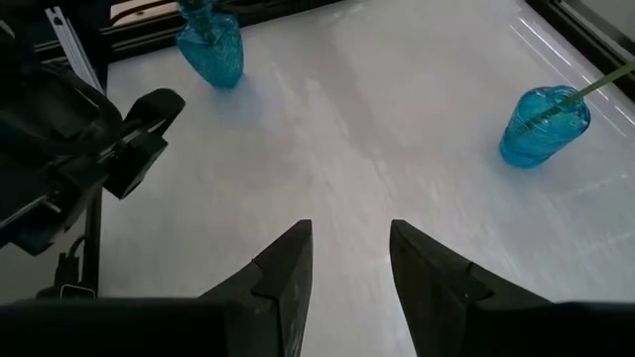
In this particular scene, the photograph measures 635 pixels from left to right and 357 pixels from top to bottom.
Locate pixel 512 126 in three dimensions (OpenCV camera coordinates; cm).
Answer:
(22.5, -6.4, 37.4)

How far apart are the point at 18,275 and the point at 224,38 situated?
39.2cm

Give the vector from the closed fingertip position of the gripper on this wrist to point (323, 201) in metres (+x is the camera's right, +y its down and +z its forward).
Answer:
(-0.008, 0.007, 0.290)

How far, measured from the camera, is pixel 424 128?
441 mm

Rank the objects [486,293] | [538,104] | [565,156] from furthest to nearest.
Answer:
[565,156] → [538,104] → [486,293]

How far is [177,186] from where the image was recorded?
1.407ft

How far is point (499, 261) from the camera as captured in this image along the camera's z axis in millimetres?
346

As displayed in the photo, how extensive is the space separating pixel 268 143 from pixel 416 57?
0.904 feet

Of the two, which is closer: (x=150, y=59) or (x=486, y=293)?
(x=486, y=293)

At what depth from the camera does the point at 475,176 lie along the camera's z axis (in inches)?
15.69

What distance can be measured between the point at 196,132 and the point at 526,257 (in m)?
0.454

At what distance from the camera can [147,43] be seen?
0.570 metres

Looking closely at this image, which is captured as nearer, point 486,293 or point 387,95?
point 486,293

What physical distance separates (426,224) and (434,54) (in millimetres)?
294

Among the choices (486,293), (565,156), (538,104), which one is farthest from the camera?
(565,156)

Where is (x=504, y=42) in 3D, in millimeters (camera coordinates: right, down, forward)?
(295, -224, 511)

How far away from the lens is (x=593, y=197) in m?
0.371

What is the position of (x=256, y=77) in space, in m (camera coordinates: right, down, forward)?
(-0.106, -0.168, 0.520)

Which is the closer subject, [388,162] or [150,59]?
[388,162]

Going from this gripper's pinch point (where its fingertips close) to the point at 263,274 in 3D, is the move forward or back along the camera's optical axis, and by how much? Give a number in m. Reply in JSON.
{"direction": "back", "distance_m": 0.042}

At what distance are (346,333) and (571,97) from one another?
0.330 m

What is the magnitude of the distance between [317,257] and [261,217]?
0.087 meters

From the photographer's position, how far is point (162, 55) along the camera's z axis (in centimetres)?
57.2

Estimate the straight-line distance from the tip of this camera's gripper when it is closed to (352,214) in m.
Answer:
0.281

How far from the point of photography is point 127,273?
0.375 meters

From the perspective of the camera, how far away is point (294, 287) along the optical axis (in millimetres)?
72

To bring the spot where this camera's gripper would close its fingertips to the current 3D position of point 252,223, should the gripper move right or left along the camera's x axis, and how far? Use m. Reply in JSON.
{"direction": "left", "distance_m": 0.095}
